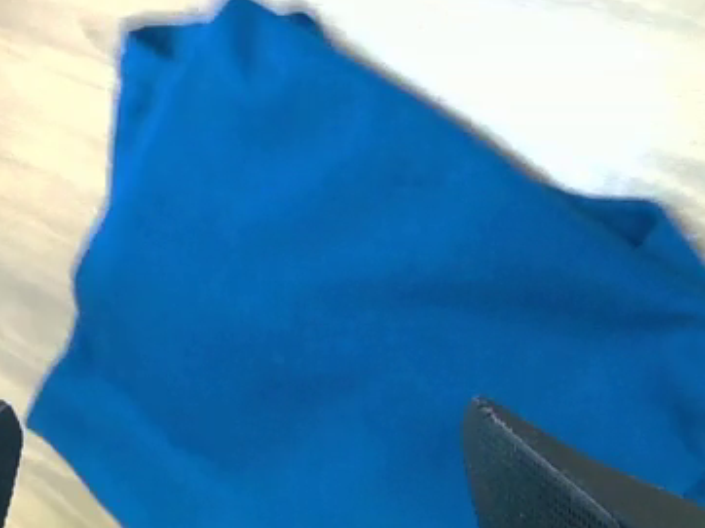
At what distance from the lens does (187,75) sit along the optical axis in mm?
307

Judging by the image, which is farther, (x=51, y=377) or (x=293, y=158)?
(x=51, y=377)

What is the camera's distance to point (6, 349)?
37.7 centimetres

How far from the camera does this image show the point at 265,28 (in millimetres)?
290

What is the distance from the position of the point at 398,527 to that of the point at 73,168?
0.22 meters

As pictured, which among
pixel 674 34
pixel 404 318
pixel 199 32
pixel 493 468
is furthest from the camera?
pixel 199 32

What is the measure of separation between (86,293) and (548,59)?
0.681 ft

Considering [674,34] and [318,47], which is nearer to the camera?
[674,34]

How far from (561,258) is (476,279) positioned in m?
0.03

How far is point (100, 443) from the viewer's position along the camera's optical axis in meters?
0.32

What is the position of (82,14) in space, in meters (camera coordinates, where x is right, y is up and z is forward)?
(-0.125, 0.115, 0.349)

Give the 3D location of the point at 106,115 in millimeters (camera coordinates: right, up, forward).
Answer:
(-113, 68, 343)

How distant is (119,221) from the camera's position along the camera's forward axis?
318mm

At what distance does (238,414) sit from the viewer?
28.9 cm

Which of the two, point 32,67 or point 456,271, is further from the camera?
point 32,67

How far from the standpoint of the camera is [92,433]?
0.32 m

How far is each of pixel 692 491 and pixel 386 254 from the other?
0.12 m

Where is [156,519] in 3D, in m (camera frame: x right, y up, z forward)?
(-0.081, -0.106, 0.305)

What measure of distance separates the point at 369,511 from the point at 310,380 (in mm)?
51

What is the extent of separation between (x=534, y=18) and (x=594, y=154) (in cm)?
4.9

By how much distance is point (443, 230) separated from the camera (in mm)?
265

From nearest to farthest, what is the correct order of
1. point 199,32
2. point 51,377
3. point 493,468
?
1. point 493,468
2. point 199,32
3. point 51,377

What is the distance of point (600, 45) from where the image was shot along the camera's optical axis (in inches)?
9.98
